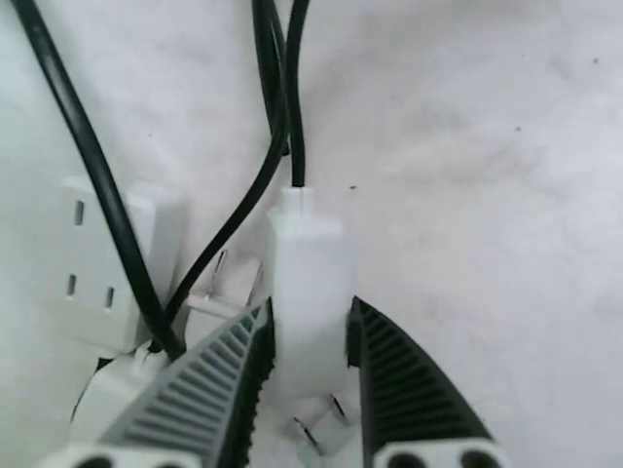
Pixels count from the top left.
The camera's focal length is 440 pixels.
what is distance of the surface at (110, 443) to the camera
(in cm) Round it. Maybe 9 cm.
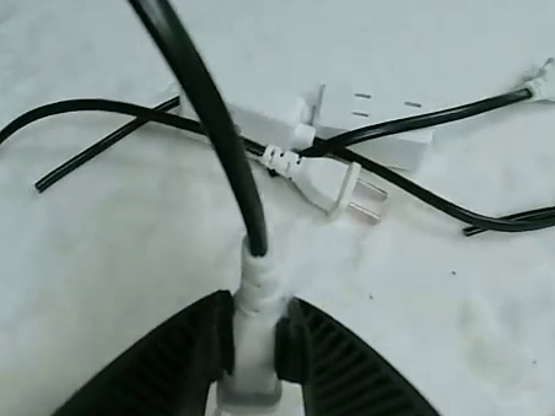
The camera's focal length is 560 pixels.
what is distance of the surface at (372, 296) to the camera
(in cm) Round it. Maybe 20 cm.
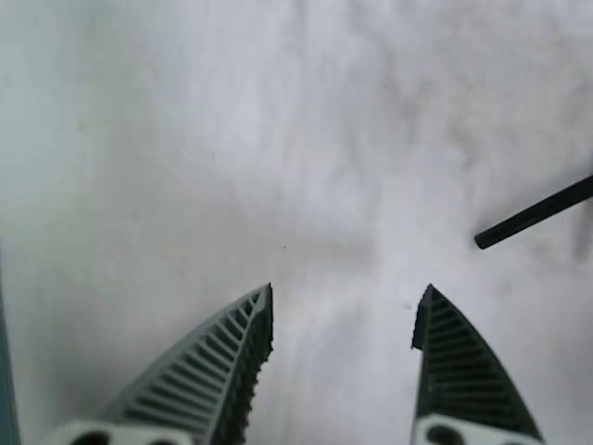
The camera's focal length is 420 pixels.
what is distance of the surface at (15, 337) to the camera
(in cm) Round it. Maybe 16 cm.
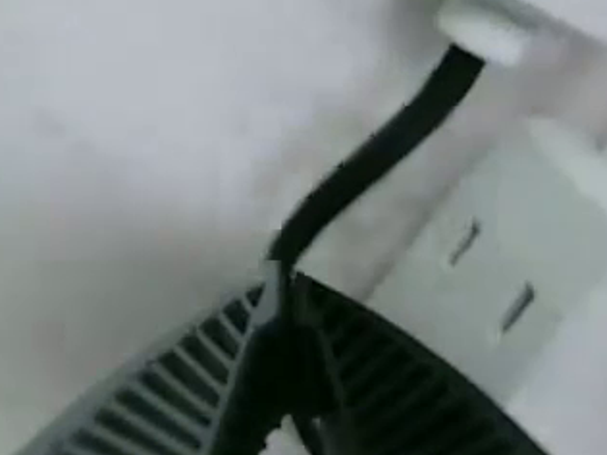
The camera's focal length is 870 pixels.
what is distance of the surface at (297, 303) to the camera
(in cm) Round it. Maybe 11 cm.
